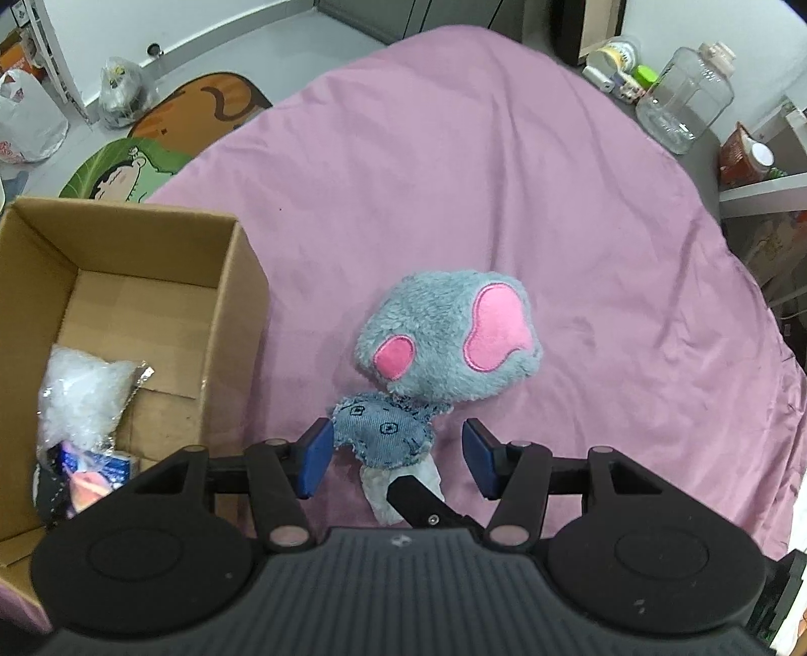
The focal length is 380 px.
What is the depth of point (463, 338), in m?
0.172
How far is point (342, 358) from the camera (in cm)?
22.4
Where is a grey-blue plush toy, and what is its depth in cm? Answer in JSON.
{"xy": [447, 338], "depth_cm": 17.2}
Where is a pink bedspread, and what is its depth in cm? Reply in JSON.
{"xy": [452, 149], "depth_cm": 27.8}
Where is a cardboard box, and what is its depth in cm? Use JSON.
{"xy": [166, 288], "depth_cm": 20.2}
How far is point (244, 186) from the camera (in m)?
0.237
